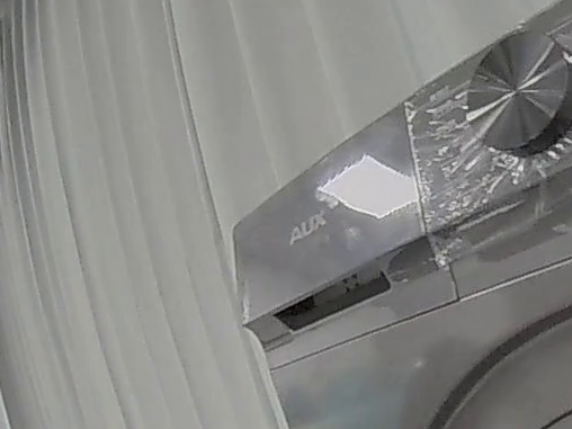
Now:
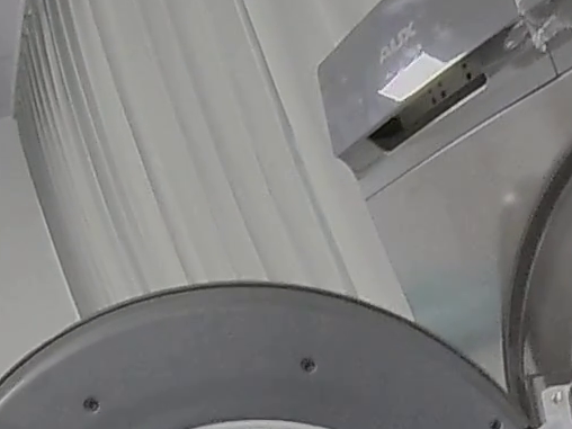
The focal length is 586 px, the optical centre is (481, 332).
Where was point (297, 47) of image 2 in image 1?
[237, 167]
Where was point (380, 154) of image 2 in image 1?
[285, 332]
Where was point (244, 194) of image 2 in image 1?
[171, 293]
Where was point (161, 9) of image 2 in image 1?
[111, 93]
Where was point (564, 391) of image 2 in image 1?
out of view
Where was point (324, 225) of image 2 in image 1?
[247, 339]
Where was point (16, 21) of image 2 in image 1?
out of view
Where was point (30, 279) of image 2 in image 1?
out of view
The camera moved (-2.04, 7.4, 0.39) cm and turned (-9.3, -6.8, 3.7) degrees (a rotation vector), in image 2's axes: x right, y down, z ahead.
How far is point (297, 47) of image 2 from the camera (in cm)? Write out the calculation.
In image 1: (237, 167)
Lens distortion: too large to triangulate
Depth ~ 108.2 cm
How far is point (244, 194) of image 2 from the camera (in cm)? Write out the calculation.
In image 1: (171, 293)
Lens distortion: too large to triangulate
Depth ~ 141.5 cm
